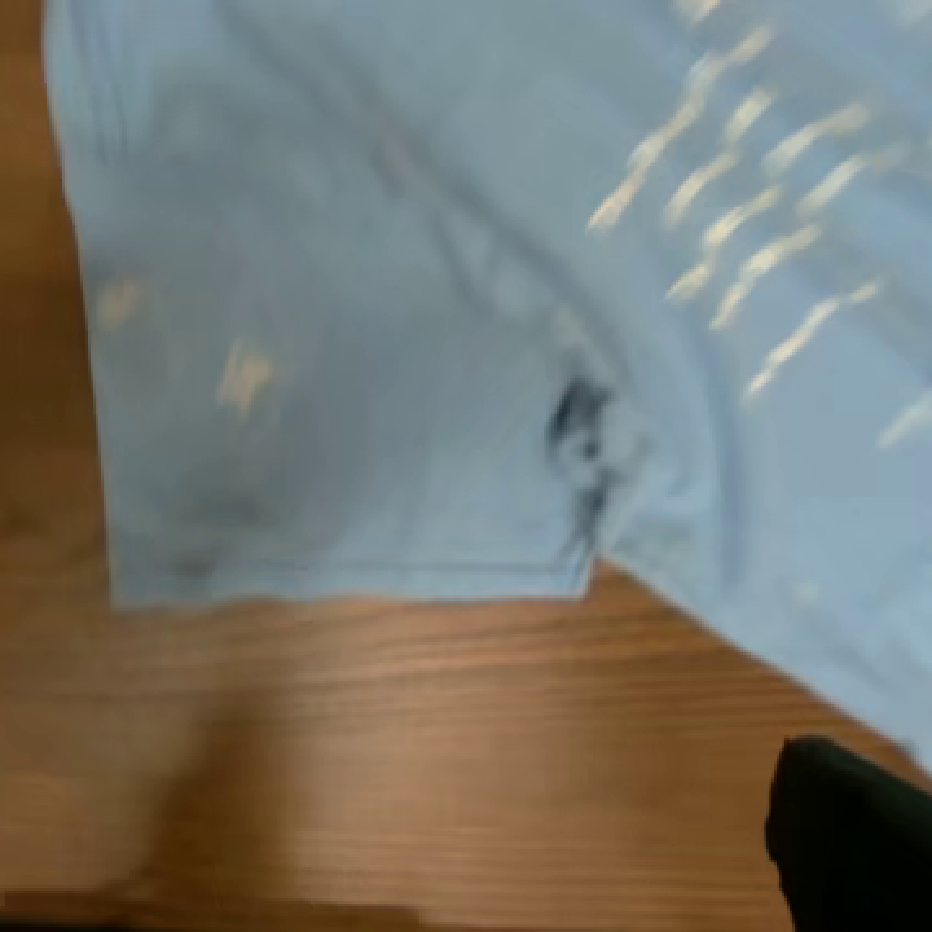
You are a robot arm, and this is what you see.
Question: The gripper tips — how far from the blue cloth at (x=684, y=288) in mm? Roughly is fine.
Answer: 271

